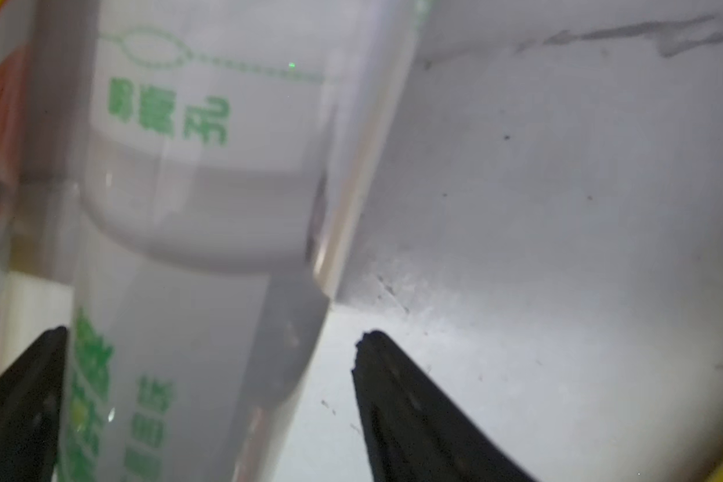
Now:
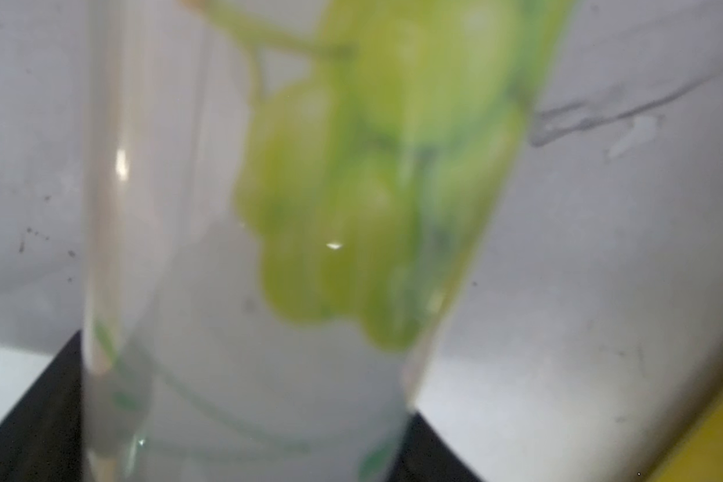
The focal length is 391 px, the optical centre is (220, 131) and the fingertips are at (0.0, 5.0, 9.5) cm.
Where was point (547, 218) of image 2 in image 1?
[669, 133]
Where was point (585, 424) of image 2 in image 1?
[685, 369]
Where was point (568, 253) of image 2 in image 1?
[687, 173]
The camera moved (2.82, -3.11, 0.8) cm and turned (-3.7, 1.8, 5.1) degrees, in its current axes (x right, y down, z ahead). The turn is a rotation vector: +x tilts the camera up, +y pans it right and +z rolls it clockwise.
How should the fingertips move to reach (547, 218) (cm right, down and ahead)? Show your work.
Match in image 1: (669, 133)
Lens distortion: small
Corrected for the turn = (669, 133) rotated by (3.7, -1.8, -5.1) degrees = (641, 70)
Parallax in y = 70 - 218 = -148 px
Pixels from centre = 70 - 131 = -61 px
Depth = (focal length * move down - pixels from centre * move ahead) / parallax = (391 * (-3.11) - (-61) * 0.8) / (-148) = (-1216.01 - (-48.8)) / (-148) = -1167.21 / (-148) = 7.9 cm
Right of the camera = (x - centre x) * depth / focal length = (547 - 220) * 7.9 / 391 = 6.6 cm
Down from the camera = (y - centre y) * depth / focal length = (218 - 131) * 7.9 / 391 = 1.8 cm
Offset = (right, down, depth) - fingertips = (6.6, 1.8, 7.9) - (0.0, 5.0, 9.5) = (6.6, -3.2, -1.6) cm
Between the fingers? no
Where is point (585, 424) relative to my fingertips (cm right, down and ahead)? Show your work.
Match in image 1: (685, 369)
Lens distortion: small
Corrected for the turn = (685, 369) rotated by (3.7, -1.8, -5.1) degrees = (659, 290)
Parallax in y = 290 - 424 = -134 px
Pixels from centre = 290 - 131 = 159 px
Depth = (focal length * move down - pixels from centre * move ahead) / parallax = (391 * (-3.11) - 159 * 0.8) / (-134) = (-1216.01 - 127.2) / (-134) = -1343.21 / (-134) = 10.0 cm
Right of the camera ≈ 9.4 cm
Down from the camera ≈ 7.0 cm
Offset = (right, down, depth) - fingertips = (9.4, 7.0, 10.0) - (0.0, 5.0, 9.5) = (9.4, 2.0, 0.5) cm
Between the fingers? no
